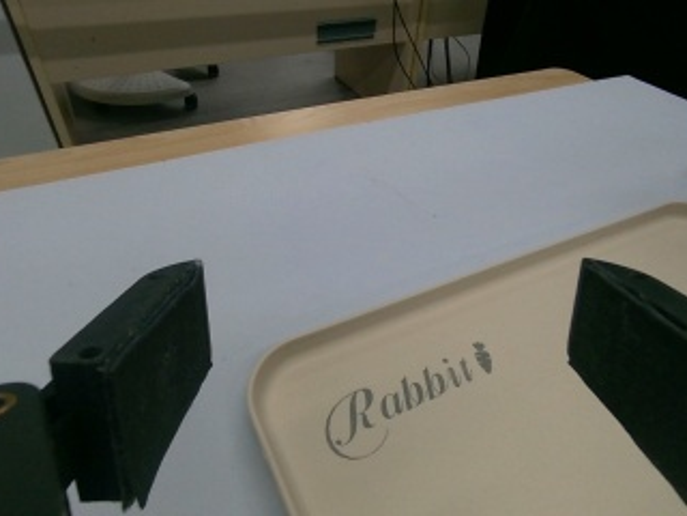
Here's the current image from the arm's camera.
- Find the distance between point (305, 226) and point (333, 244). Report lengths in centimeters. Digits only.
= 2.8
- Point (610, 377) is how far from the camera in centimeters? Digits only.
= 8.6
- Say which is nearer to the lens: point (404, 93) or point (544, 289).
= point (544, 289)
